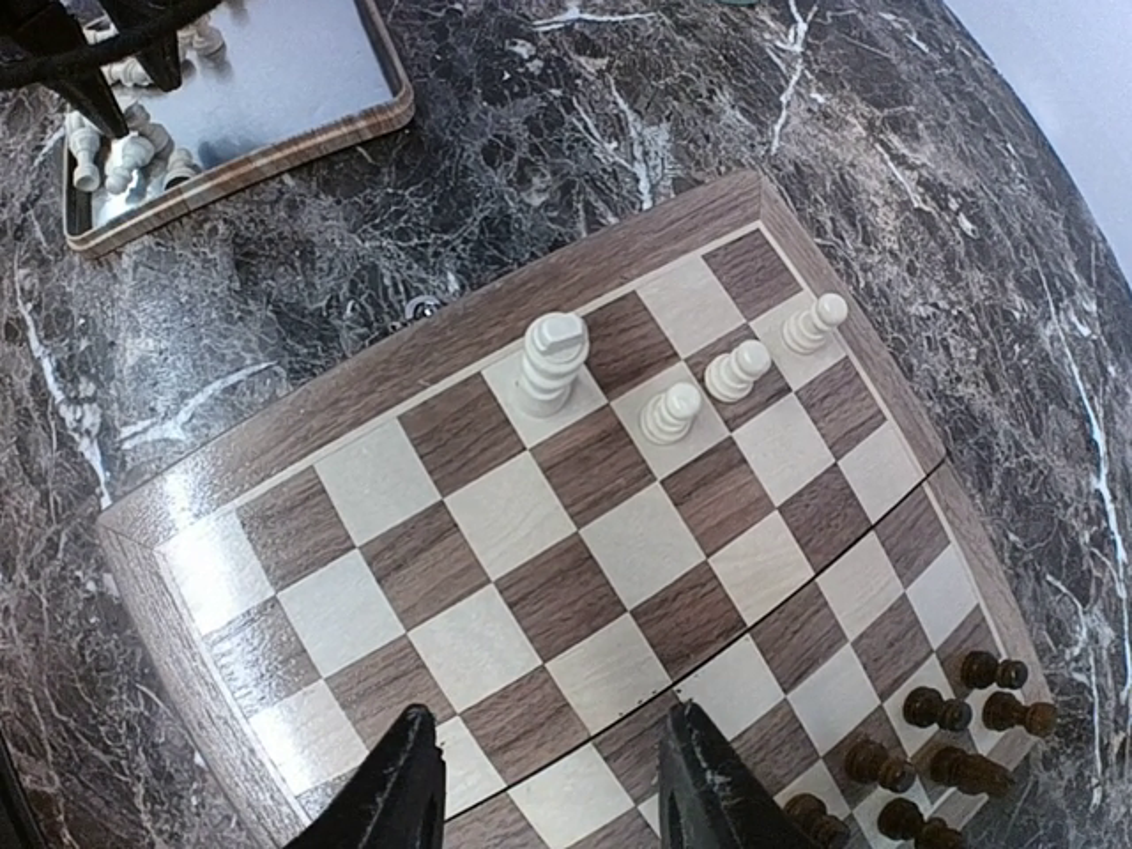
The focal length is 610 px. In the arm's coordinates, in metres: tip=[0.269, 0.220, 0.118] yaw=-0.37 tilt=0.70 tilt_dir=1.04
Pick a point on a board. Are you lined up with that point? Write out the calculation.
Board: pixel (552, 579)
Spot straight below the gripper: (515, 664)
Error right in the image ~ 0.011 m
Error up in the image ~ 0.027 m
Image right, in the arm's axes = (cos(yaw), sin(yaw)) = (cos(-0.37), sin(-0.37)) = (0.932, -0.362)
Image up, in the arm's axes = (-sin(yaw), cos(yaw)) = (0.362, 0.932)
Move = error right * image right + error up * image up = 0.011 * (0.932, -0.362) + 0.027 * (0.362, 0.932) = (0.020, 0.021) m
Goal = tip + move = (0.269, 0.220) + (0.020, 0.021) = (0.289, 0.241) m
Length of the move = sqrt(0.020**2 + 0.021**2) = 0.029 m
Lined up (within 0.02 m)? 0.029 >= 0.02, so no
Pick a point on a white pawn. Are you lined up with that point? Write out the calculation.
White pawn: pixel (807, 328)
Spot straight below the gripper: (515, 664)
Error right in the image ~ 0.100 m
Error up in the image ~ 0.110 m
Image right, in the arm's axes = (cos(yaw), sin(yaw)) = (cos(-0.37), sin(-0.37)) = (0.932, -0.362)
Image up, in the arm's axes = (-sin(yaw), cos(yaw)) = (0.362, 0.932)
Move = error right * image right + error up * image up = 0.100 * (0.932, -0.362) + 0.110 * (0.362, 0.932) = (0.133, 0.066) m
Goal = tip + move = (0.269, 0.220) + (0.133, 0.066) = (0.402, 0.286) m
Length of the move = sqrt(0.133**2 + 0.066**2) = 0.148 m
Lined up (within 0.02 m)? 0.148 >= 0.02, so no
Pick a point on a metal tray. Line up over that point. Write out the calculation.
Metal tray: pixel (308, 80)
Spot straight below the gripper: (515, 664)
Error right in the image ~ -0.102 m
Error up in the image ~ 0.246 m
Image right, in the arm's axes = (cos(yaw), sin(yaw)) = (cos(-0.37), sin(-0.37)) = (0.932, -0.362)
Image up, in the arm's axes = (-sin(yaw), cos(yaw)) = (0.362, 0.932)
Move = error right * image right + error up * image up = -0.102 * (0.932, -0.362) + 0.246 * (0.362, 0.932) = (-0.006, 0.266) m
Goal = tip + move = (0.269, 0.220) + (-0.006, 0.266) = (0.263, 0.486) m
Length of the move = sqrt((-0.006)**2 + 0.266**2) = 0.266 m
Lined up to begin with (within 0.02 m)? 0.266 >= 0.02, so no
